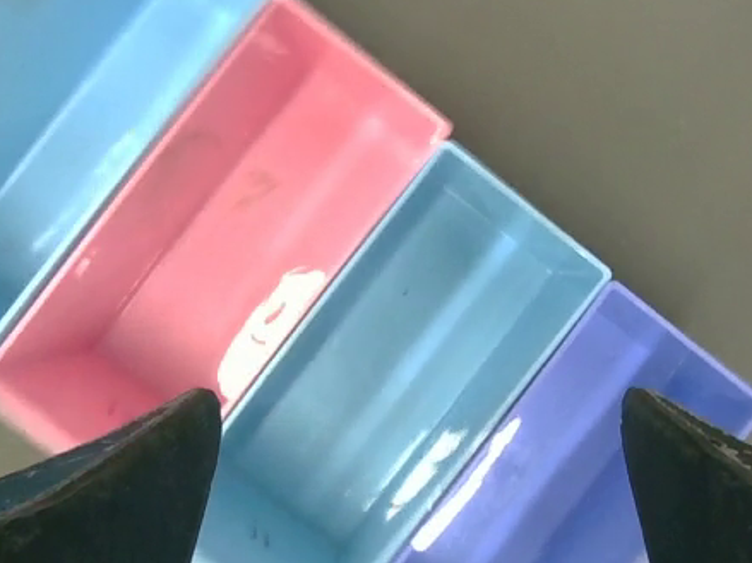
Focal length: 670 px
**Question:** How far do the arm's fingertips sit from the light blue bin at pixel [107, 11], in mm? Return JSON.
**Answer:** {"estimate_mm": 226}

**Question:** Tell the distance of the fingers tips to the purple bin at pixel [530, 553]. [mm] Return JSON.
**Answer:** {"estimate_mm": 184}

